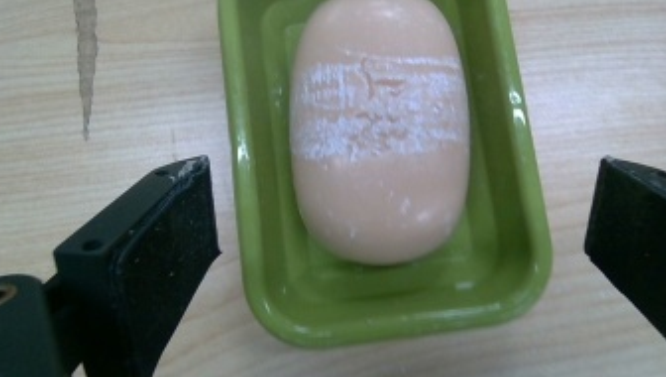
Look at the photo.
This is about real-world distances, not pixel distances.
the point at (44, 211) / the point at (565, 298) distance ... 0.20 m.
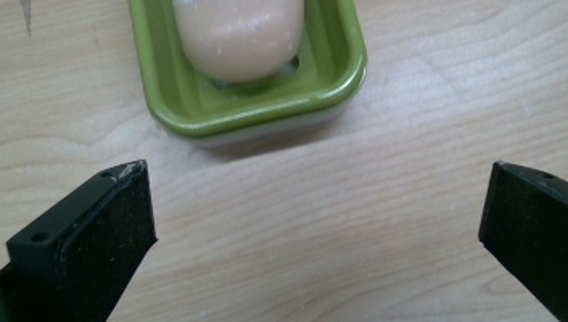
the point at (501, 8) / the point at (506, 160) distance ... 0.08 m.
